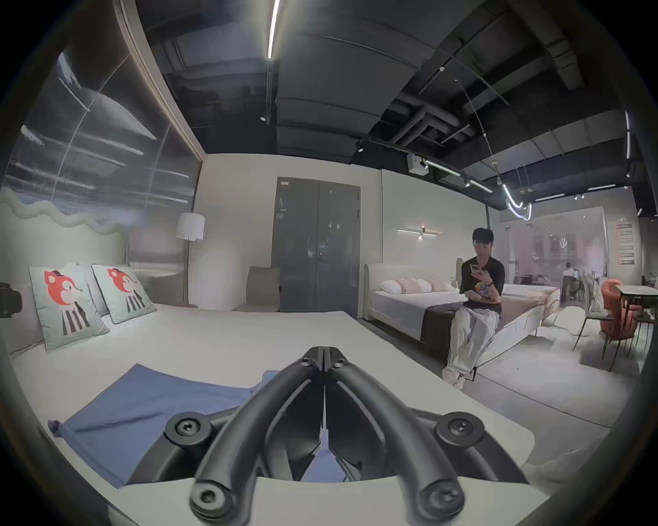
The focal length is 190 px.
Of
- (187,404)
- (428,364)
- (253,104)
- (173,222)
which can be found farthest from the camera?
(253,104)

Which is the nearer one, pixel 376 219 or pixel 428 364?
pixel 428 364

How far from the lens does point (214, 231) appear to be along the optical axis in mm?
2663

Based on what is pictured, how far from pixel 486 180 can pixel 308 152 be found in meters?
3.992

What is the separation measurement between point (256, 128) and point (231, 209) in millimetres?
1626

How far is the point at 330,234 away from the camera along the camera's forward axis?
3.137 meters

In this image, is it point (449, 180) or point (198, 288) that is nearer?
point (198, 288)

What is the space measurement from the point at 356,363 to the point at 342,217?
109.74 inches

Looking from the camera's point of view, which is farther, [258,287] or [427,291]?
[427,291]

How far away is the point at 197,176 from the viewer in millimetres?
2549

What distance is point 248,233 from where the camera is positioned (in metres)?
2.807

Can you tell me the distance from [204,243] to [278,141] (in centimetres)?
196.7

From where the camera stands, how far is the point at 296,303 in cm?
299.1

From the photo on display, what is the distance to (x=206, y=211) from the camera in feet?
8.635

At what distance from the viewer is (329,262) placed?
10.271 feet

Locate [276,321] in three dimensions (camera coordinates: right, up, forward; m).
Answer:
(-0.333, -0.365, 1.181)

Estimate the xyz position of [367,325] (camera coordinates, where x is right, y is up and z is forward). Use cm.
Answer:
(58.2, -93.6, 284.2)

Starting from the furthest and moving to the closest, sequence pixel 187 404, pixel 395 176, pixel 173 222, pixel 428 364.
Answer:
1. pixel 395 176
2. pixel 173 222
3. pixel 428 364
4. pixel 187 404

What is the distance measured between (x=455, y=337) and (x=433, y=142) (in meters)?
4.176

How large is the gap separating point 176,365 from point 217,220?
272.1cm

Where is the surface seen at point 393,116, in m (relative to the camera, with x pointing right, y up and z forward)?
(1.201, 2.754, 2.842)

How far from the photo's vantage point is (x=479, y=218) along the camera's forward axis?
13.529 ft

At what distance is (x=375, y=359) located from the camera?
700 millimetres
